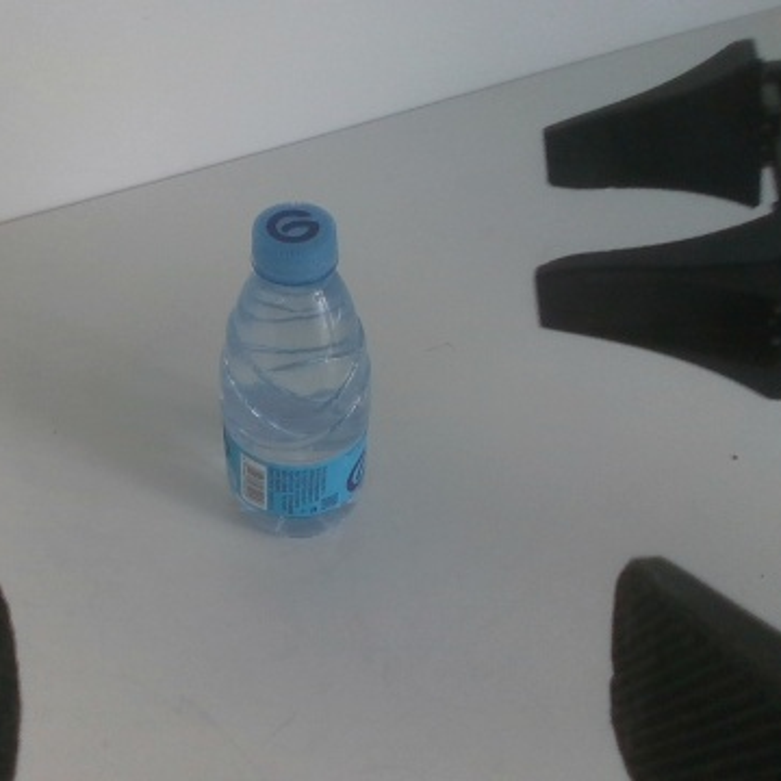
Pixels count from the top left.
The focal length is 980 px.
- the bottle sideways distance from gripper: Left by 0.2 centimetres
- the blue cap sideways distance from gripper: Left by 0.2 centimetres
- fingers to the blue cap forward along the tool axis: 25.7 centimetres
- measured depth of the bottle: 38.2 centimetres
